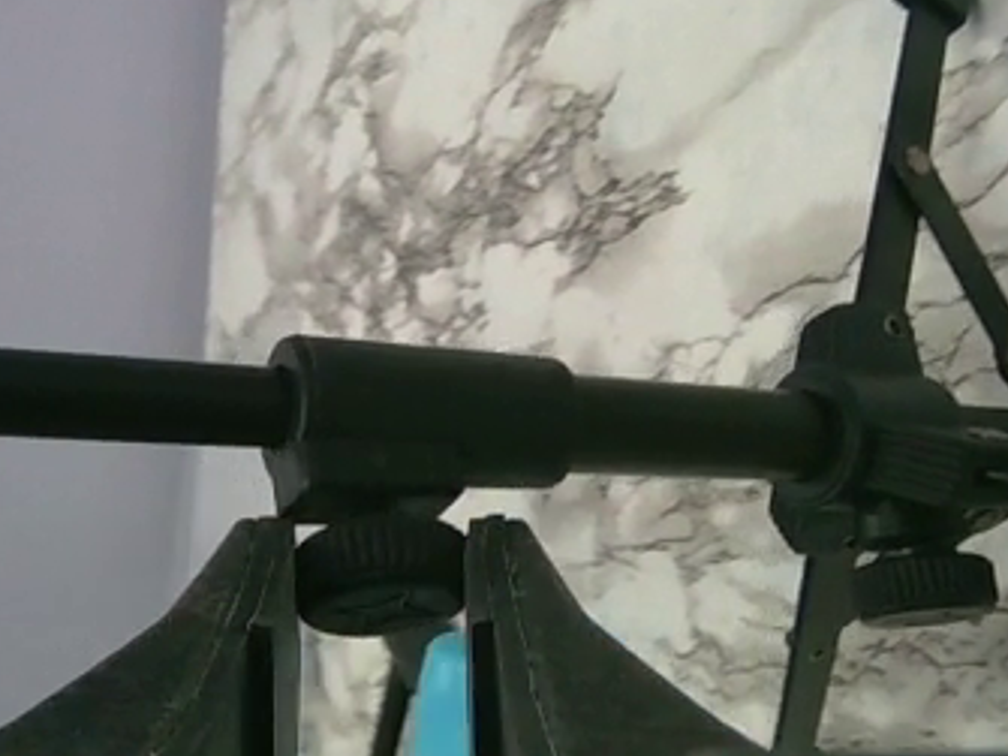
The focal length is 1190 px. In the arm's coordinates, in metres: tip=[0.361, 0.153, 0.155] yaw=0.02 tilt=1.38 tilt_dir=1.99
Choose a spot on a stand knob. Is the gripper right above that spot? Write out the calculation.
Stand knob: at (383, 570)
Where the gripper would land: (885, 573)
Error right in the picture ≈ 0.010 m, ignoring height (the point only appears left of the landing spot because of the viewpoint)
Error up in the picture ≈ -0.004 m
Picture right, in the arm's axes = (cos(yaw), sin(yaw)) = (cos(0.02), sin(0.02)) = (1.000, 0.020)
Picture up, in the arm's axes = (-sin(yaw), cos(yaw)) = (-0.020, 1.000)
Move = error right × picture right + error up × picture up = 0.010 × (1.000, 0.020) + (-0.004) × (-0.020, 1.000) = (0.010, -0.004) m
New position = tip + move = (0.361, 0.153) + (0.010, -0.004) = (0.371, 0.149) m
Distance to move = √(0.010² + (-0.004)²) = 0.011 m
Lined up (within 0.02 m)? 0.011 < 0.02, so yes
